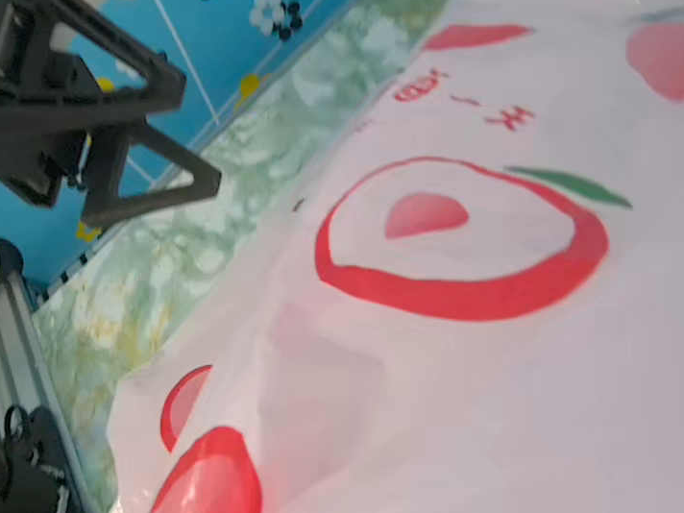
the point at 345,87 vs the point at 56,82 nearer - the point at 56,82
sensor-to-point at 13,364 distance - 643 mm
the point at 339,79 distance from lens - 671 mm
